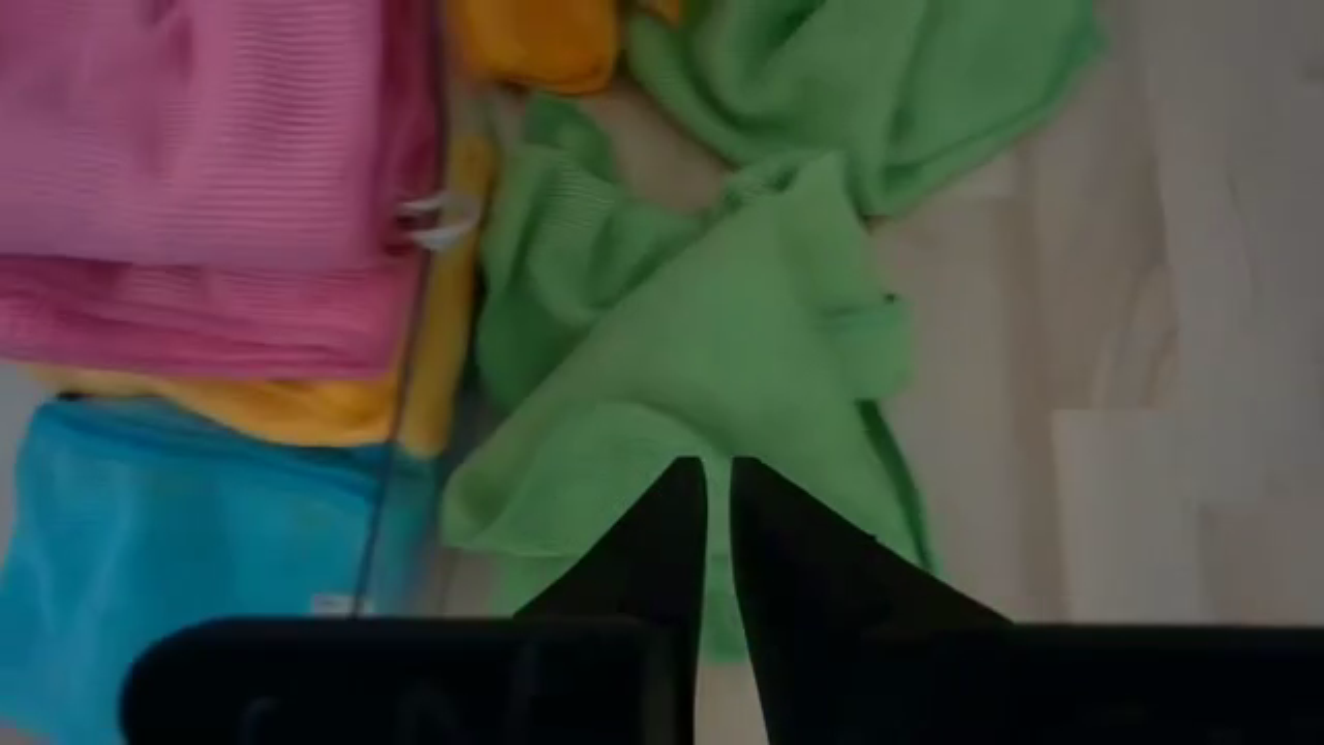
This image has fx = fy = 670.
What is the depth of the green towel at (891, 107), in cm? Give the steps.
True size ≈ 13.8 cm
Edges: (665, 107), (1056, 107)
Size in the image = 1056 - 665 = 391 px
Depth = focal length · true size / size in the image = 670 · 13.8 / 391 = 23.6 cm
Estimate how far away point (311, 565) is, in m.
0.203
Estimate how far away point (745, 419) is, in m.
0.200
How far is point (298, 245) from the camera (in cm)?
14.4
